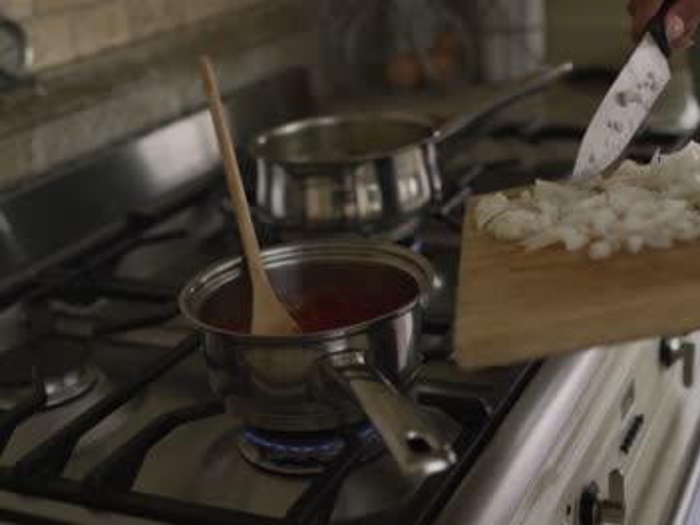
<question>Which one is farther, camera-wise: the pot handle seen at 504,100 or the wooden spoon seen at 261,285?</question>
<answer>the pot handle</answer>
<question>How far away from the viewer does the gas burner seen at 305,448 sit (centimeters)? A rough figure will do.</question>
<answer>about 122 centimeters</answer>
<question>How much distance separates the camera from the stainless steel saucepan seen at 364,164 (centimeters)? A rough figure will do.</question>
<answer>about 147 centimeters</answer>
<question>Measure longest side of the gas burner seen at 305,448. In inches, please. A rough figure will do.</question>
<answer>about 4 inches</answer>
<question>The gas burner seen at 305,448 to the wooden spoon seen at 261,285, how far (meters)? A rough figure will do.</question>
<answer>about 0.13 meters</answer>
